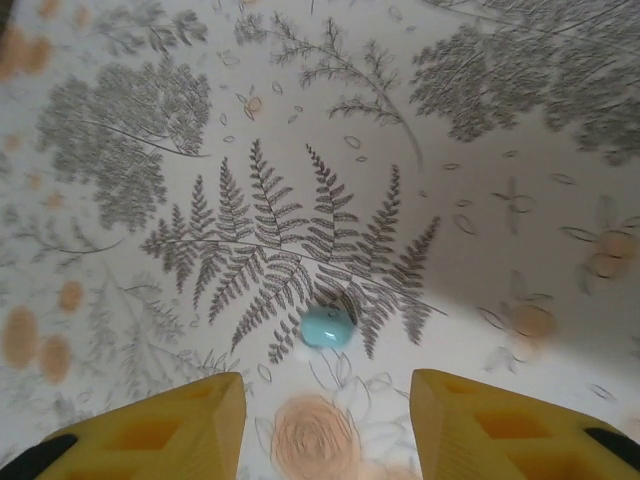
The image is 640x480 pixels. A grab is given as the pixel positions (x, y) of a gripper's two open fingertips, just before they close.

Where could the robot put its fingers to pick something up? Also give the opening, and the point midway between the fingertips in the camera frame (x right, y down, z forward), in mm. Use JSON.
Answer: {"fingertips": [[317, 360], [340, 294]], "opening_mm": 29, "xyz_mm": [2, 36, 162]}

